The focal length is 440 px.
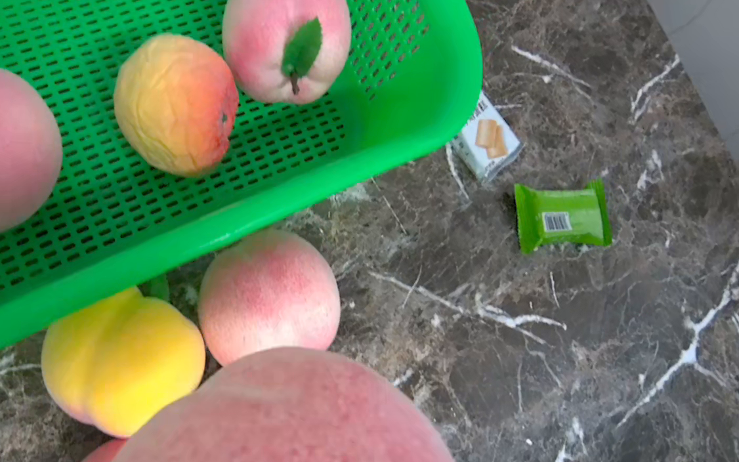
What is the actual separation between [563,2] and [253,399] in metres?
0.51

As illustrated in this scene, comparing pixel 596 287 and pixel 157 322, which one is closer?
pixel 157 322

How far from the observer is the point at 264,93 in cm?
29.1

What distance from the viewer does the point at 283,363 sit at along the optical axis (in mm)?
88

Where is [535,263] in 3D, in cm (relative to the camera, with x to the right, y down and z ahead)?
(13.1, 2.8, 40.0)

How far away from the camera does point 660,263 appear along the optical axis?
1.487ft

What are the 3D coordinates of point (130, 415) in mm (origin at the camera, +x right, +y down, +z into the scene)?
(-117, 84, 191)

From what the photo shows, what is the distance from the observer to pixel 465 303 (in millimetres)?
363

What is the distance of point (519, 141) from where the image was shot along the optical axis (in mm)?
403

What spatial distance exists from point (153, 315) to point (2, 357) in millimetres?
116

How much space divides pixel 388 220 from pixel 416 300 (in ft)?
0.20

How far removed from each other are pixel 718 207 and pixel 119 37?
1.792 feet

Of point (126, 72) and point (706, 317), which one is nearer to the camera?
point (126, 72)

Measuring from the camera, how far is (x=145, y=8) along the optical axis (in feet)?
1.02

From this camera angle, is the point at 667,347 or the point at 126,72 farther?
the point at 667,347

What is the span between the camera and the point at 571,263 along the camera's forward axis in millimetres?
415

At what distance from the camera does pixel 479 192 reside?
1.298ft
